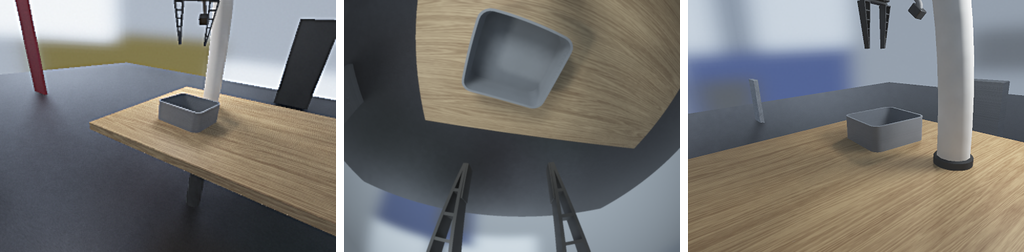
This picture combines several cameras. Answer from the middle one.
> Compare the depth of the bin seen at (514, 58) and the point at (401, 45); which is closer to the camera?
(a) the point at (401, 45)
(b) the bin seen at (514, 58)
(b)
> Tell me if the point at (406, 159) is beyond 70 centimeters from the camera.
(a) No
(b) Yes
(b)
